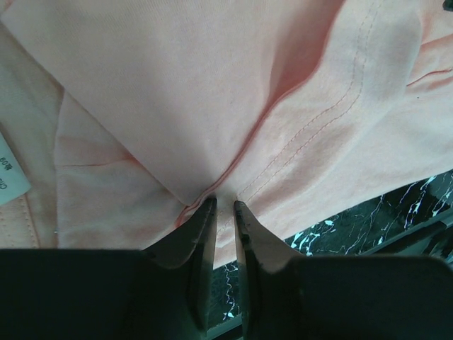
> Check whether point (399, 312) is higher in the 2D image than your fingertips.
no
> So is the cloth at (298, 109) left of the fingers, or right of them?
right
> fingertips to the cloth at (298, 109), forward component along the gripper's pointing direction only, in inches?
0.9
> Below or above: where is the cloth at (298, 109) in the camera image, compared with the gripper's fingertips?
above
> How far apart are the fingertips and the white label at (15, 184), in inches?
3.6
